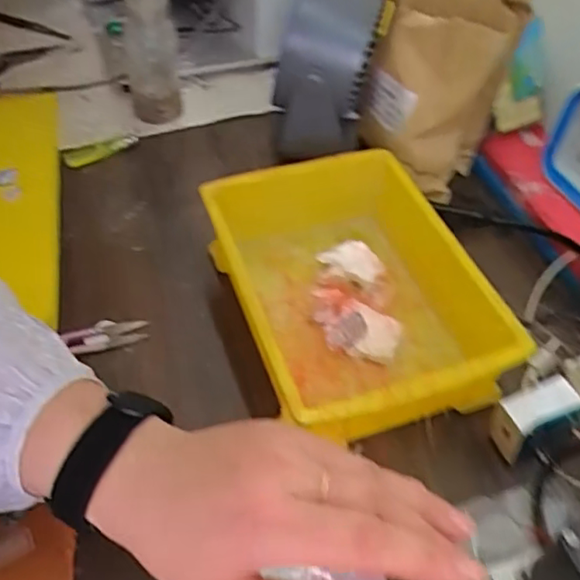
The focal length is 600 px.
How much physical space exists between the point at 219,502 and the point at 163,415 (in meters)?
0.08

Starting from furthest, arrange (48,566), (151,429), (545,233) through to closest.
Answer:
(545,233) → (48,566) → (151,429)

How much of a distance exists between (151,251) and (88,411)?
0.897 feet

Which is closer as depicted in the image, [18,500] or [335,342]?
[18,500]

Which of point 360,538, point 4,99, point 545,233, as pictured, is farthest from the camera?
point 4,99

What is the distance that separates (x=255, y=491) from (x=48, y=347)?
0.499ft

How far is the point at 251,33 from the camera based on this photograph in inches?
30.70

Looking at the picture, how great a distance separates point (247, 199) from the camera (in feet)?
1.75

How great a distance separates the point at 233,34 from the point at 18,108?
29.1 centimetres

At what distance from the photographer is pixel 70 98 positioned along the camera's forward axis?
695 millimetres

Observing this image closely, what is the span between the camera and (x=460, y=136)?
59.8 centimetres

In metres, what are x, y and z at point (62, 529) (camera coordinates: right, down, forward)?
(-0.143, 0.151, 0.379)

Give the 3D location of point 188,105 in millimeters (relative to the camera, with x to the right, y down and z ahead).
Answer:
(-121, -219, 716)

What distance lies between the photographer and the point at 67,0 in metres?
0.84

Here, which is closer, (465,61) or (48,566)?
(48,566)

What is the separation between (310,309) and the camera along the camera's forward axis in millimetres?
509

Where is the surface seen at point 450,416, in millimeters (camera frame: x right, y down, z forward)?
(120, 95, 453)

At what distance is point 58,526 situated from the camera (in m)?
0.38

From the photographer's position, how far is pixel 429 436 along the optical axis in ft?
1.47

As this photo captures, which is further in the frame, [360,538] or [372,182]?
[372,182]

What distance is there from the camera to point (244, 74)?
0.75 m

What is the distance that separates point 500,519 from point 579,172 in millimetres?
373

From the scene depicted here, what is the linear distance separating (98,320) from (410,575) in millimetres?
352
